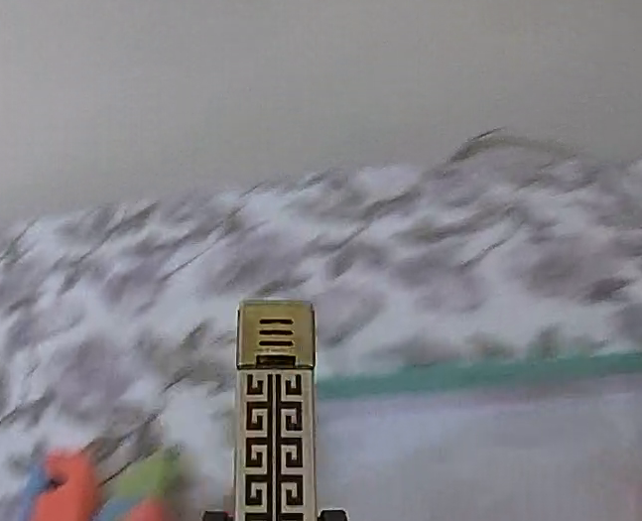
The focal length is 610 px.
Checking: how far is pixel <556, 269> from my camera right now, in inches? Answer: Depth: 14.8 in.
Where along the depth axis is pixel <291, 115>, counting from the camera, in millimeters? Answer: Approximately 496 mm.
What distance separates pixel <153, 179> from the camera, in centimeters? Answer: The camera is 53.5 cm from pixel <153, 179>.
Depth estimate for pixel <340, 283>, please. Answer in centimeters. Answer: Roughly 39.4 cm from the viewpoint.
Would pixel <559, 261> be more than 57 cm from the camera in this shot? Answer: no
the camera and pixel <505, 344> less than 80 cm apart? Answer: yes
